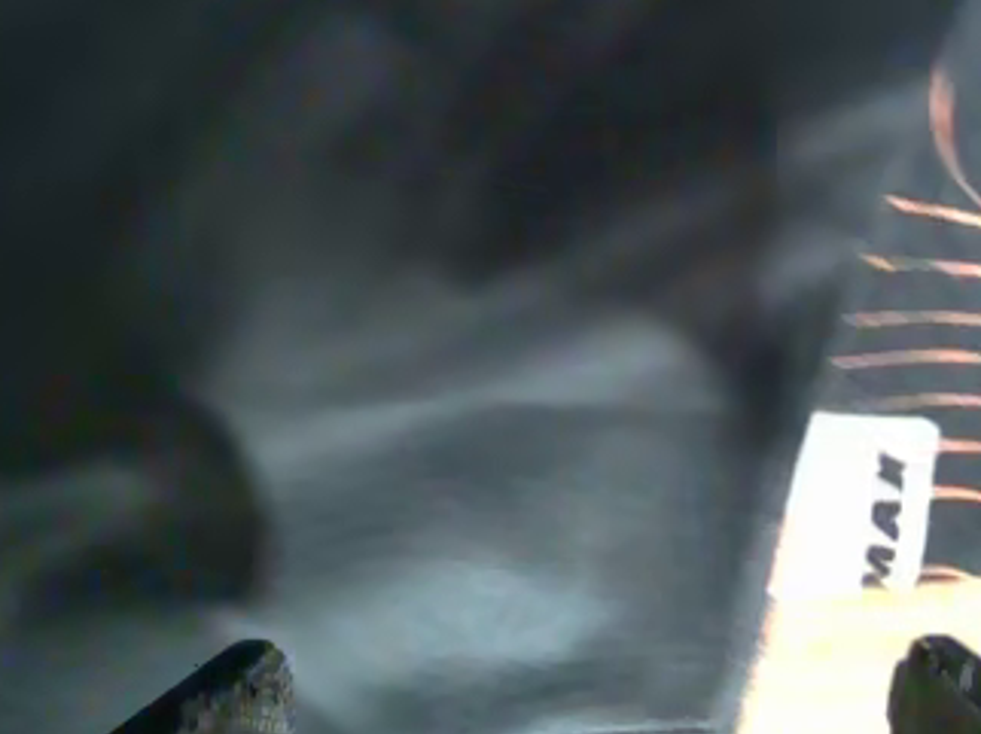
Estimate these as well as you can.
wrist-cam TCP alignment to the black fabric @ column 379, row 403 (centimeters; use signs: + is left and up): 2.4, 1.7
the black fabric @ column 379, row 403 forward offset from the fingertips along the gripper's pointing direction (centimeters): 2.6
